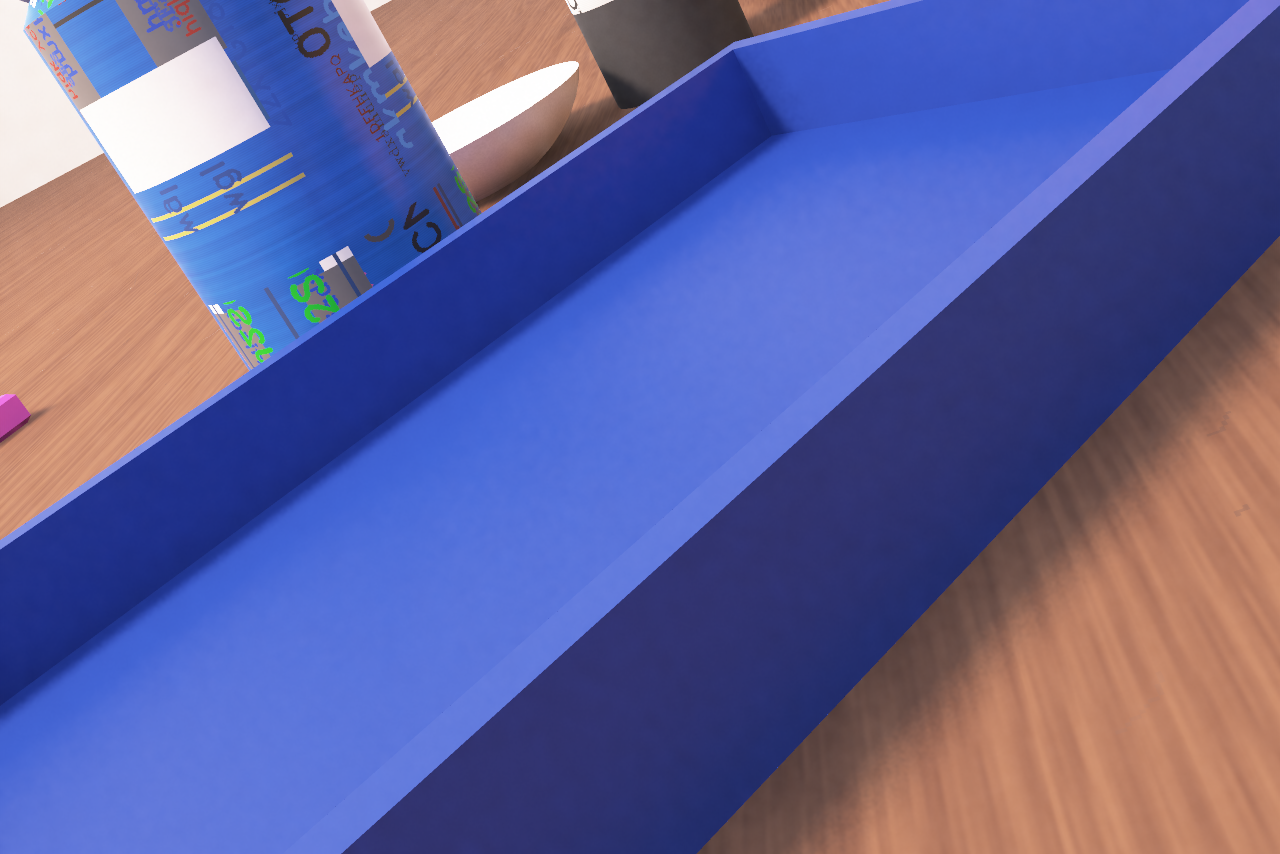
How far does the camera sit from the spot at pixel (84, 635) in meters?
0.271 m
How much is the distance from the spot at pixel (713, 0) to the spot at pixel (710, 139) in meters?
0.163 m
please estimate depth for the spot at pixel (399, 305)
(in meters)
0.305 m
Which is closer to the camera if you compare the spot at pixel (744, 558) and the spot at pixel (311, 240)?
The spot at pixel (744, 558)
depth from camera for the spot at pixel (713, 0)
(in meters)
0.493 m
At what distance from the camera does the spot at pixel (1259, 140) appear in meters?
0.188 m
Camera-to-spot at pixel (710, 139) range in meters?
0.353 m
